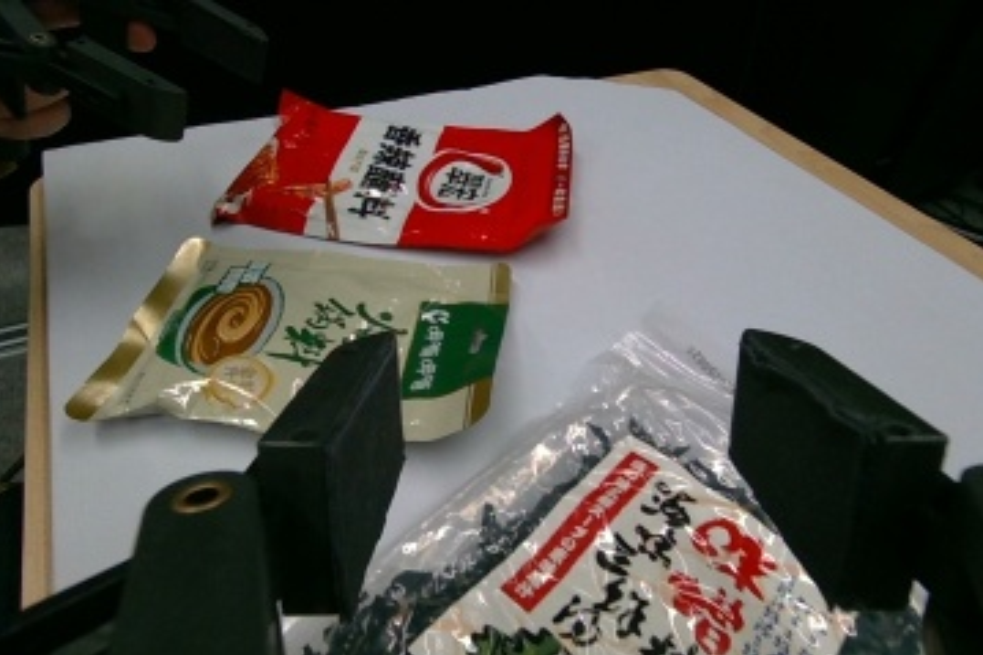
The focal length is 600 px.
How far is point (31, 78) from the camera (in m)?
0.219
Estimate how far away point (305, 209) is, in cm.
36.3
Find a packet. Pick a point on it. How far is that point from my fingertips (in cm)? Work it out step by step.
Where the fingertips would meet: pixel (563, 364), depth ≈ 11.2 cm
Packet: pixel (357, 179), depth ≈ 39.2 cm
Forward = object depth - fingertip depth = 39.2 - 11.2 = 28.0 cm
Right of the fingertips ≈ -11.4 cm
Down from the fingertips ≈ -10.5 cm
Distance = sqrt(forward^2 + right^2 + down^2) = sqrt(28.0^2 + (-11.4)^2 + (-10.5)^2) = 32.0 cm
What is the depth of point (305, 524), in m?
0.068
